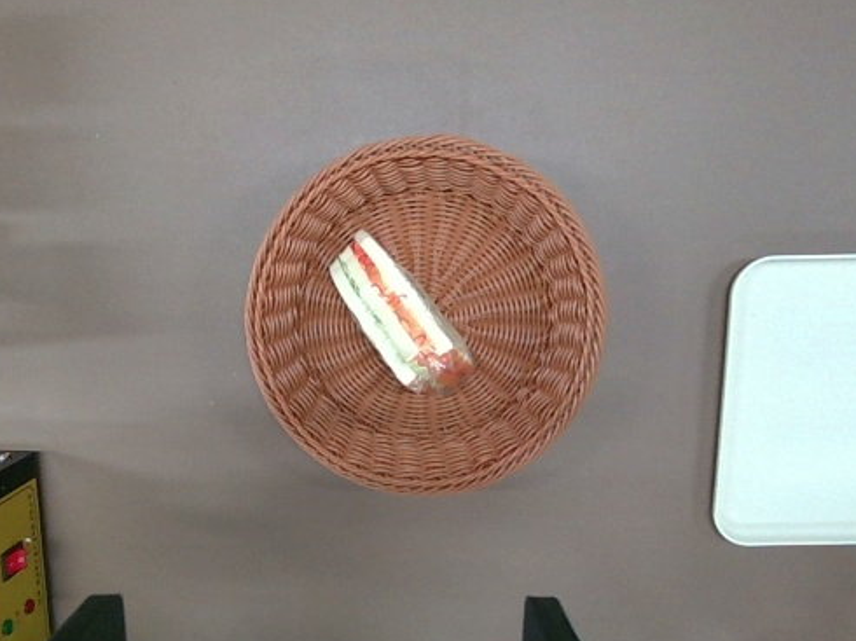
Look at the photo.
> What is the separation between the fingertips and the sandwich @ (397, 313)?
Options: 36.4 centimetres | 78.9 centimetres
36.4 centimetres
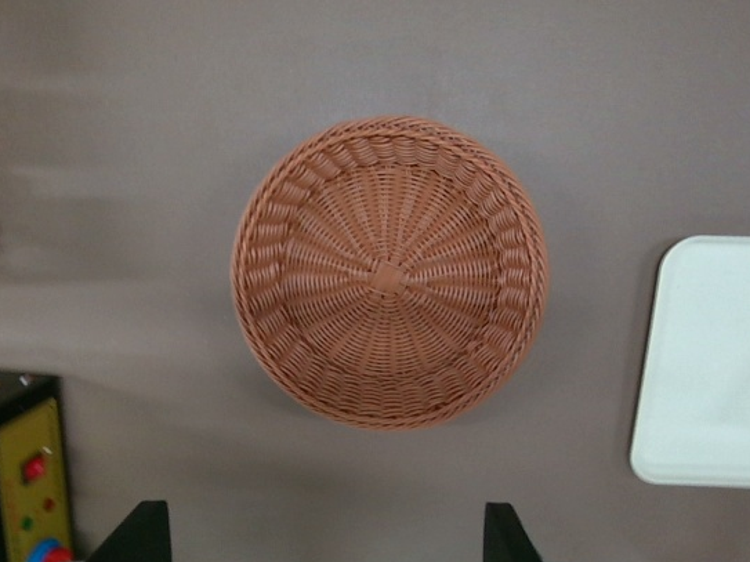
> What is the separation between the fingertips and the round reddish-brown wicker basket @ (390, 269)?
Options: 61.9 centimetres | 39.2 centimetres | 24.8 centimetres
39.2 centimetres
